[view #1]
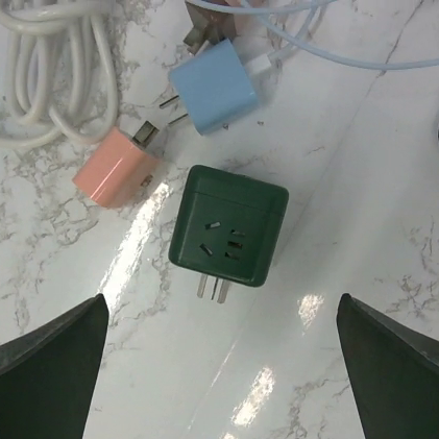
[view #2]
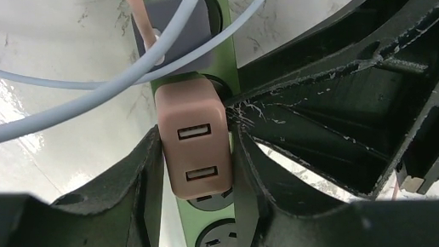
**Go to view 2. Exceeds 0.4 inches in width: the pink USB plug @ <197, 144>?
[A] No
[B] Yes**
[B]

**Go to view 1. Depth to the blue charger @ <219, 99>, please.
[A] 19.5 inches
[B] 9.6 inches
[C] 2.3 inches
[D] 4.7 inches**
[B]

